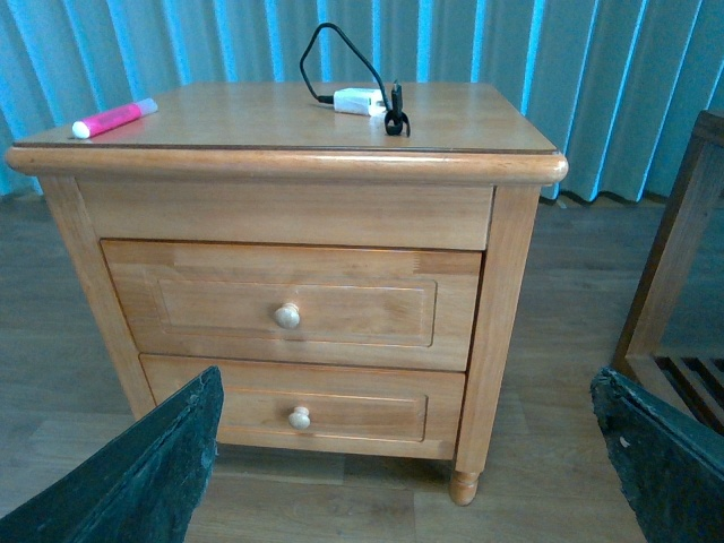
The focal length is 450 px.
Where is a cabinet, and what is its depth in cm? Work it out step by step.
Location: (284, 208)
Endpoints: (40, 184), (516, 306)
Size in pixels = √((516 - 40)² + (306 - 184)²) = 491 px
Physical size ≈ 45.7 cm
Depth = focal length · physical size / size in pixels = 450 · 45.7 / 491 = 41.9 cm
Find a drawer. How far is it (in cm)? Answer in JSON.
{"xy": [373, 311], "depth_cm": 45.3}
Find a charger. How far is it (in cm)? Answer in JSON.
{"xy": [359, 101], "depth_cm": 48.0}
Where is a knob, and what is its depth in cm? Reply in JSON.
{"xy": [289, 316], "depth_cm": 44.3}
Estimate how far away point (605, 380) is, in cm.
9.6
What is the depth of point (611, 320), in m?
0.988
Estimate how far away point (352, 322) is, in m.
0.462
